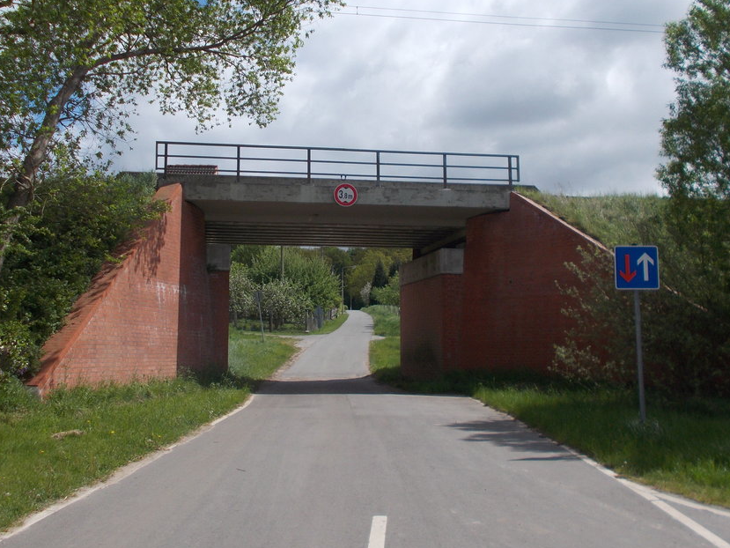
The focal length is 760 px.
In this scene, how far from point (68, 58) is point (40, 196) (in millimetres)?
2970

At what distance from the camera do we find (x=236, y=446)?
11.4 m

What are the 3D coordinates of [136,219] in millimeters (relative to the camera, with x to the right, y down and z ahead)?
(-5534, -1309, 17992)

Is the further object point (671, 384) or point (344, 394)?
point (344, 394)

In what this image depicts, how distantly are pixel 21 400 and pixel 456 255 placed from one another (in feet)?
50.4

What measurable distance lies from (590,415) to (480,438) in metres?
2.06

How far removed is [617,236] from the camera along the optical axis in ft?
60.5

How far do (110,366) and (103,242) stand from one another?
10.4 feet

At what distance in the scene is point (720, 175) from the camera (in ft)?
45.4

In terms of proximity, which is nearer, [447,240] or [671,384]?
[671,384]

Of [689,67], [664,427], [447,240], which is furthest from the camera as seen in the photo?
[447,240]

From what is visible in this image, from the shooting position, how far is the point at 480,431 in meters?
13.1

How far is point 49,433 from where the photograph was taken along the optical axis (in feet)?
35.5

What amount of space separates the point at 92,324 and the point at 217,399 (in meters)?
3.45

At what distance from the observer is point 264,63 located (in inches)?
753

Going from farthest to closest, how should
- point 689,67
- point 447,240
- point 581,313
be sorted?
point 447,240, point 581,313, point 689,67

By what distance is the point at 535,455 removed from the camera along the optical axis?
414 inches

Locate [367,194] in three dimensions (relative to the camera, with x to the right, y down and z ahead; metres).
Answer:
(0.07, -2.38, 22.49)

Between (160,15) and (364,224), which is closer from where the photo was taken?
(160,15)

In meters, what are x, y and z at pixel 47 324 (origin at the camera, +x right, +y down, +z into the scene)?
(-6.36, 1.01, 14.93)

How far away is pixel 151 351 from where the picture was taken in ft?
60.8

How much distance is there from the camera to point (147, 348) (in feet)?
59.8

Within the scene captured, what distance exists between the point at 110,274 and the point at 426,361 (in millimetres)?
13497
